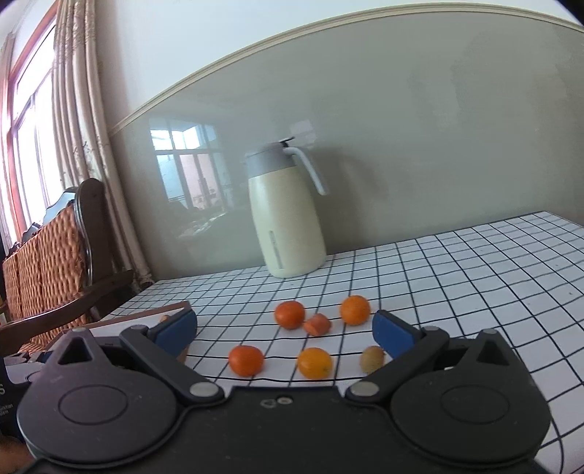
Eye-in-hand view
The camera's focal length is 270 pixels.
(1) If you stretched a string from the surface at x=510, y=201 straight to the surface at x=338, y=341, how long would it be?
[a] 55.5cm [b] 436.3cm [c] 219.4cm [d] 110.4cm
Solution: [a]
(2) The surface at x=263, y=382 is how far from the surface at x=324, y=268?
[a] 55.5cm [b] 31.7cm
Solution: [b]
(3) Say how far the surface at x=444, y=321 is from the surface at x=168, y=132.
[a] 36.6cm [b] 79.8cm
Solution: [b]
(4) What depth would a depth sensor at the camera report for the surface at x=168, y=132?
[a] 47.4cm [b] 69.6cm
Solution: [b]
(5) More than 10cm between the camera and the surface at x=338, y=341?
[a] Yes [b] No
Solution: [a]
(6) What's the depth to the surface at x=444, y=321?
[a] 27.2cm [b] 18.0cm
Solution: [a]
(7) Camera-wise, the surface at x=324, y=268 or the surface at x=263, y=382, which is closer?
[a] the surface at x=263, y=382 [b] the surface at x=324, y=268
Solution: [a]
(8) For this image, determine the depth of the surface at x=57, y=241.
[a] 107.4cm [b] 72.7cm [c] 49.2cm
Solution: [b]
